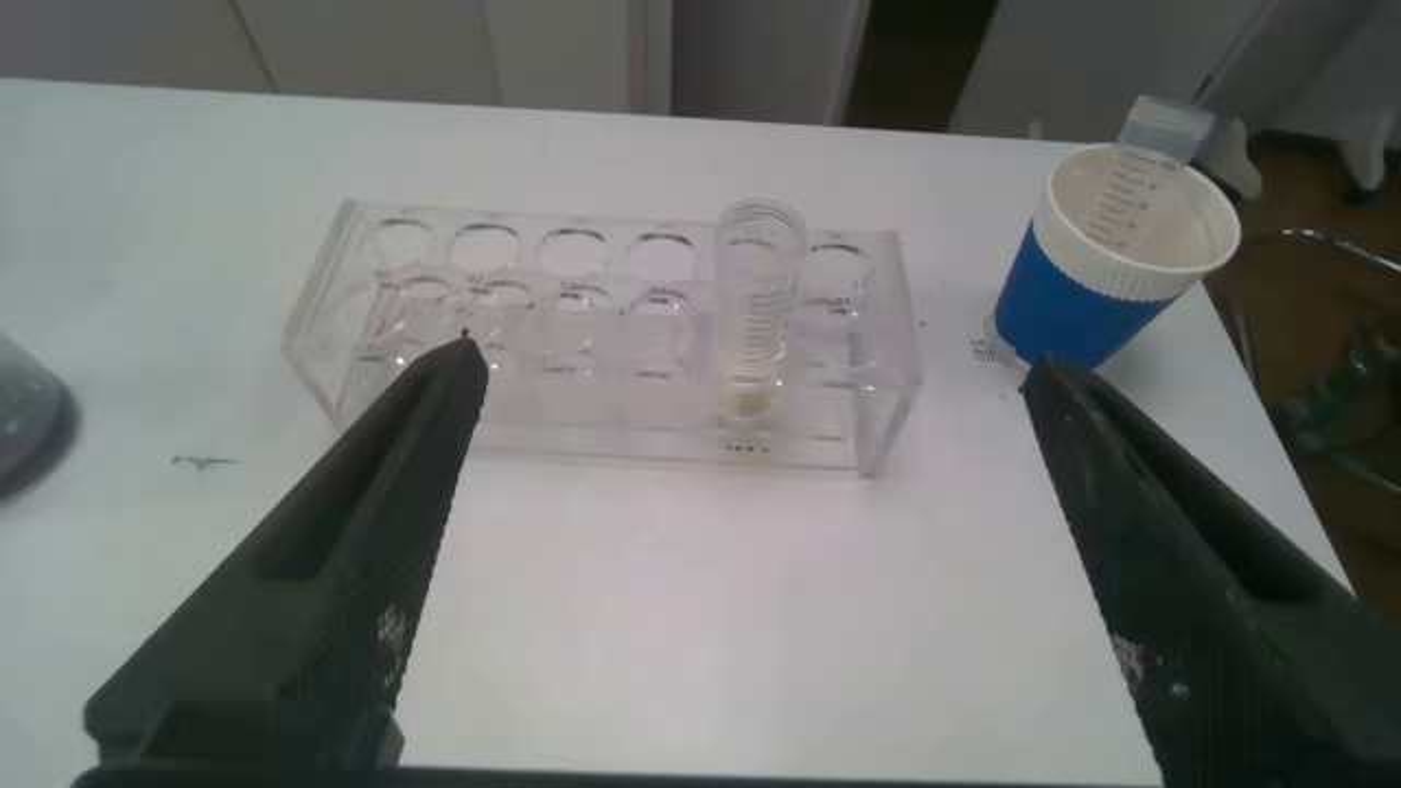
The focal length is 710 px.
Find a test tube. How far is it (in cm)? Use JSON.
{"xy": [760, 233], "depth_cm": 23.8}
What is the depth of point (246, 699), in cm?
6.3
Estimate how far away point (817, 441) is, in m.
0.32
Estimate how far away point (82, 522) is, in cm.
28.6
